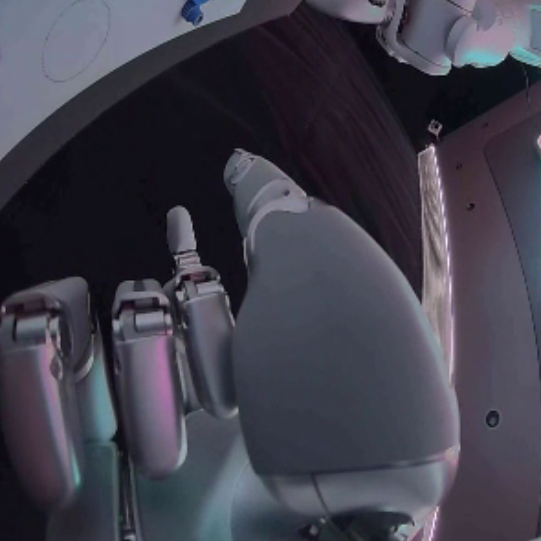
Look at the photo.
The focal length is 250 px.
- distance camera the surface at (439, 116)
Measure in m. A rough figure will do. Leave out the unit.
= 2.3
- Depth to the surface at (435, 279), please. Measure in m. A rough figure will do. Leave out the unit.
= 1.7
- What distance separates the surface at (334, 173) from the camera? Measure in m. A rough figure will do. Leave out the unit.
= 1.1
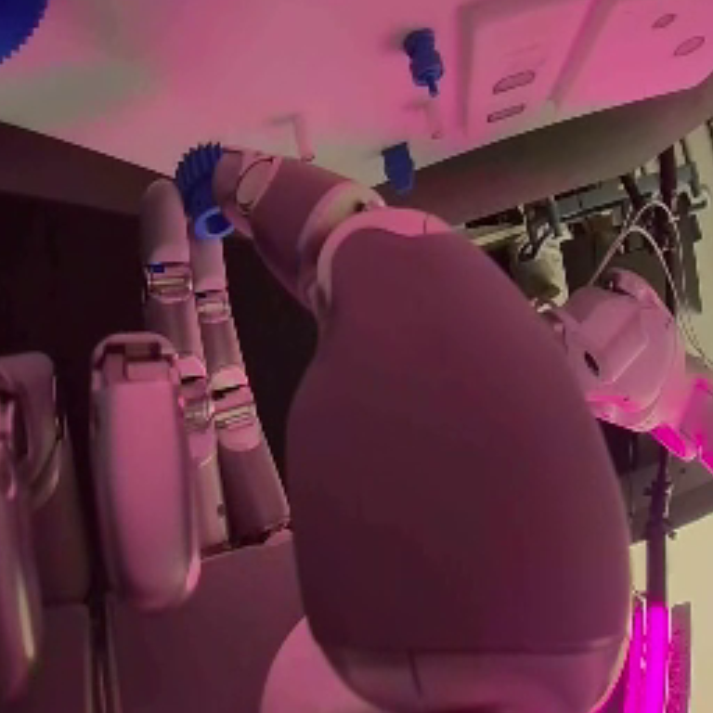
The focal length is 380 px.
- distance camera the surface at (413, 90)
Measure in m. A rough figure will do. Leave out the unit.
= 0.2
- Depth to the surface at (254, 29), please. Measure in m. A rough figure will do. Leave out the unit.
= 0.1
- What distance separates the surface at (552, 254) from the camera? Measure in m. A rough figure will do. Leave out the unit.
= 1.5
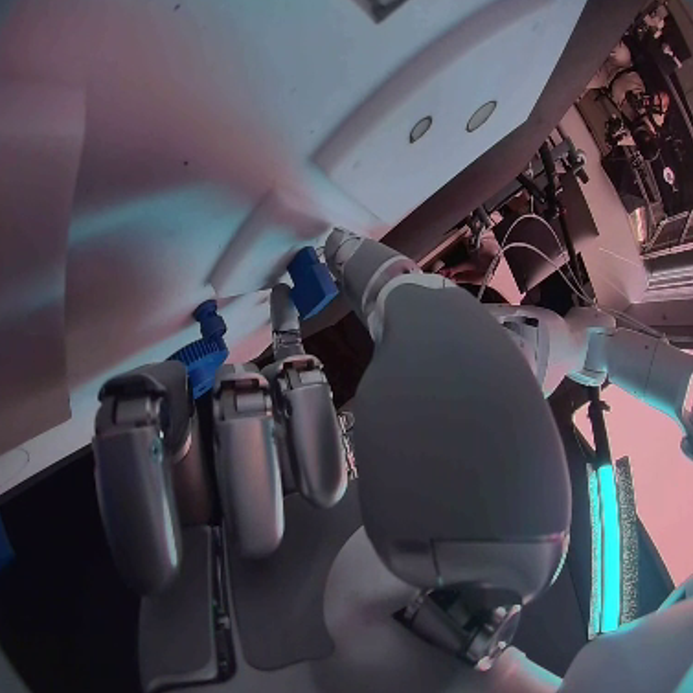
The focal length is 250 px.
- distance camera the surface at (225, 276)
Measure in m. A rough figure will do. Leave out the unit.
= 0.1
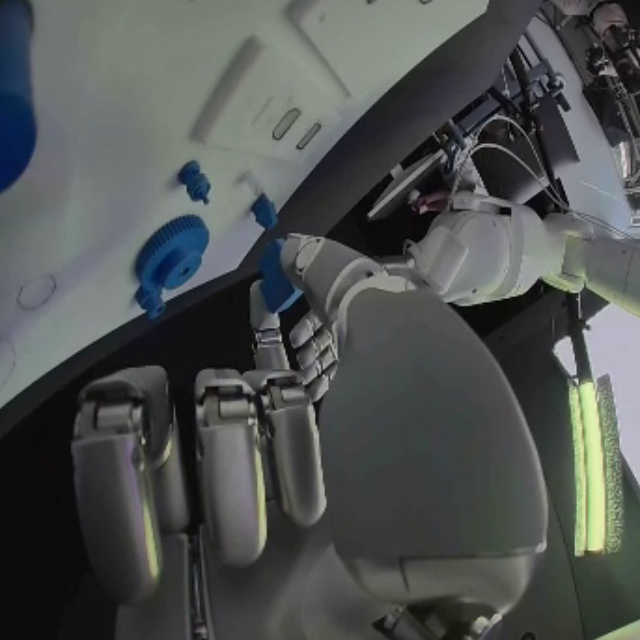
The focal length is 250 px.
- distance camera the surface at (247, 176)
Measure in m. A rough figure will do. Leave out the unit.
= 0.2
